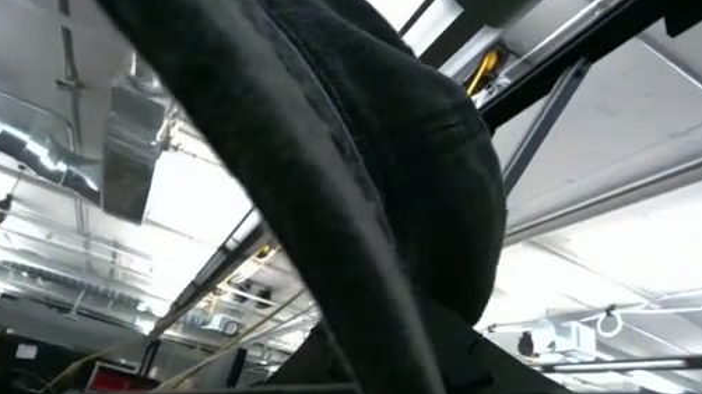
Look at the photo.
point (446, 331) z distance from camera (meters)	0.076
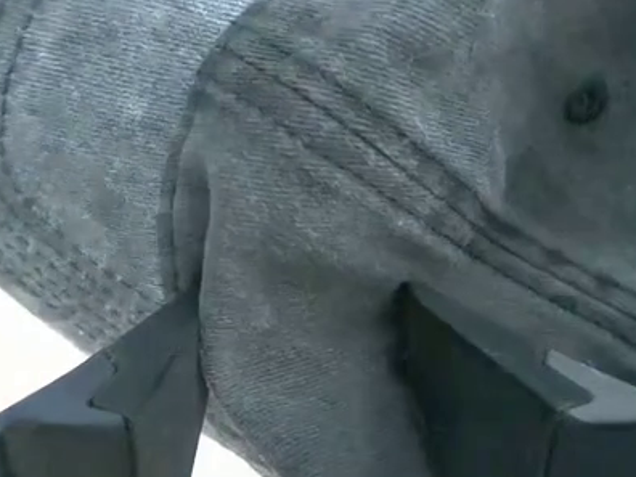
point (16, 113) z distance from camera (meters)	0.096
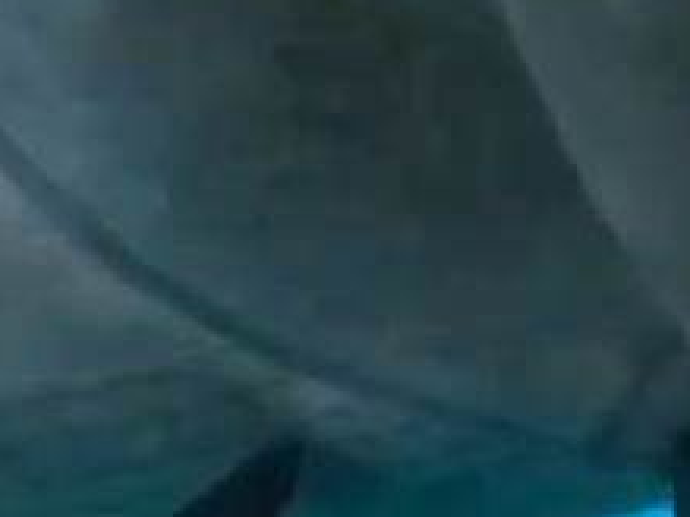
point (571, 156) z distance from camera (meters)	0.108
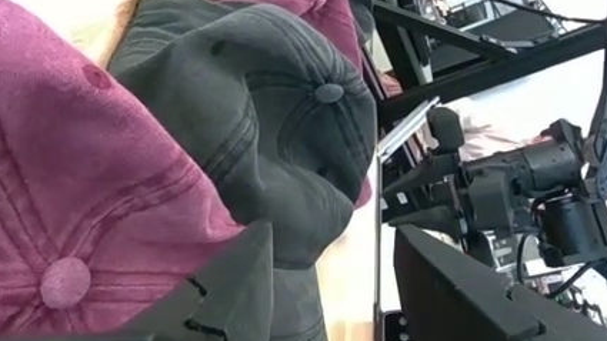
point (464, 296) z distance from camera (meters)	0.072
